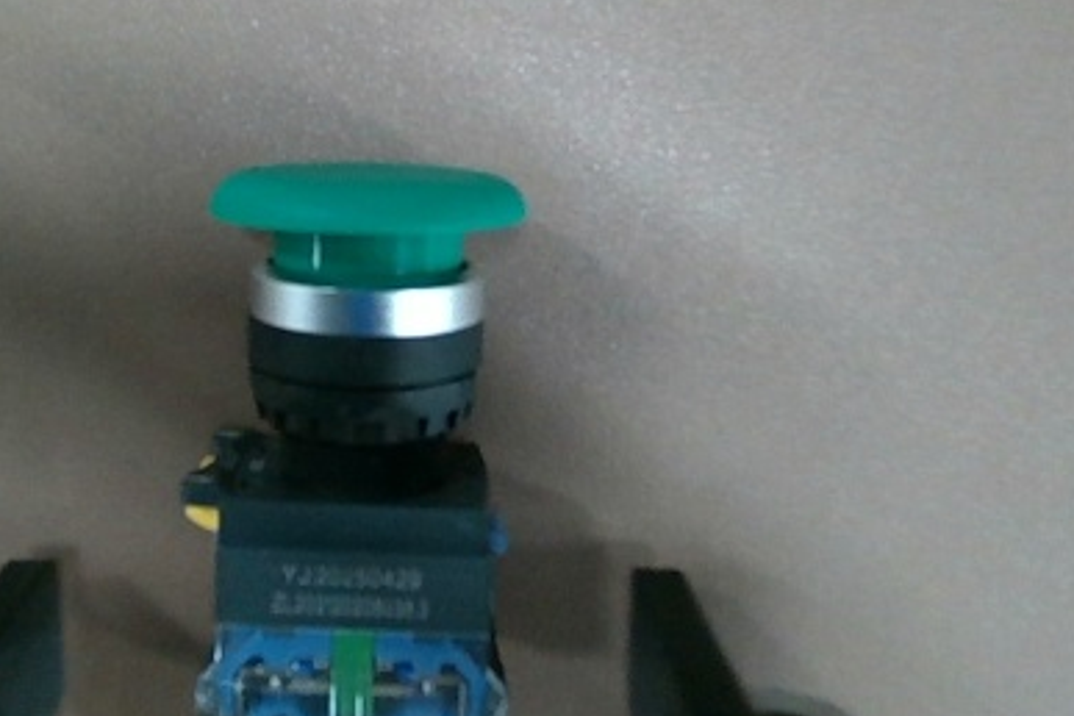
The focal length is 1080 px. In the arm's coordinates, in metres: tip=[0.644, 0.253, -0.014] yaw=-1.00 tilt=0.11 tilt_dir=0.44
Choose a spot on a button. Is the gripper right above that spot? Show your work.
Button: at (356, 487)
Spot straight below the gripper: (355, 603)
Error right in the image: about 0.002 m
Error up in the image: about 0.027 m
Image right, in the arm's axes = (cos(yaw), sin(yaw)) = (cos(-1.00), sin(-1.00)) = (0.540, -0.841)
Image up, in the arm's axes = (-sin(yaw), cos(yaw)) = (0.841, 0.540)
Move = error right * image right + error up * image up = 0.002 * (0.540, -0.841) + 0.027 * (0.841, 0.540) = (0.024, 0.013) m
Target = tip + move = (0.644, 0.253) + (0.024, 0.013) = (0.668, 0.266) m
Length of the move = sqrt(0.024^2 + 0.013^2) = 0.027 m
Lined up (within 0.02 m)? 0.027 >= 0.02, so no
